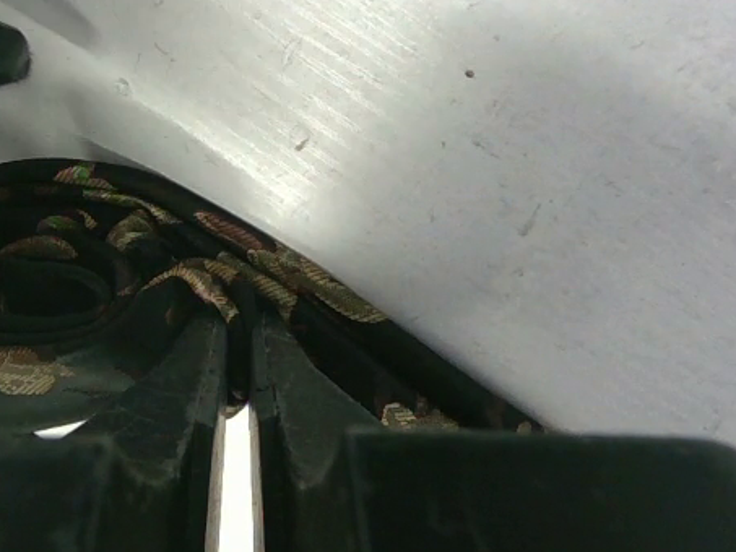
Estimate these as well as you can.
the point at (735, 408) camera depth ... 12 cm
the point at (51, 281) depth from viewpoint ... 13 cm
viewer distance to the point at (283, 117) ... 12 cm
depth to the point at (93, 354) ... 12 cm
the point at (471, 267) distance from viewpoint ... 12 cm
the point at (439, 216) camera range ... 12 cm
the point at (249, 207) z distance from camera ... 14 cm
